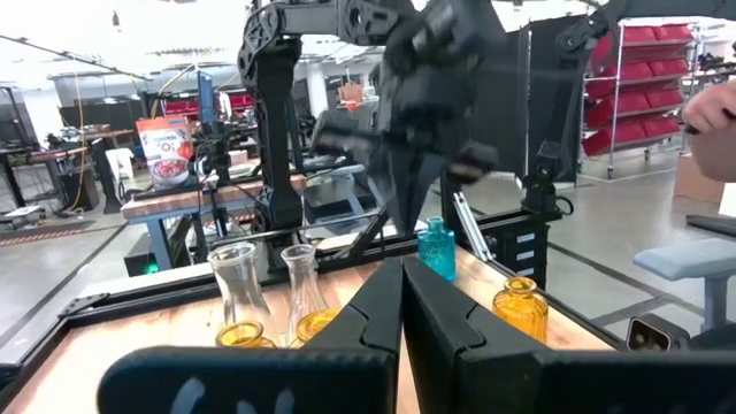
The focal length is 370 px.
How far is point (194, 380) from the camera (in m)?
0.035
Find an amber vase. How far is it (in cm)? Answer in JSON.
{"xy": [520, 304], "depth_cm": 42.1}
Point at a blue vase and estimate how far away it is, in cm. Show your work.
Pixel: (438, 236)
Edges: (419, 248), (454, 248)
Apparent span = 454 - 419 = 35 px
Real span ~ 6.1 cm
Depth = focal length * real span / apparent span = 370 * 6.1 / 35 = 64.5 cm
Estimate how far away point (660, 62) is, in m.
4.105
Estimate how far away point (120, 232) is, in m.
4.129
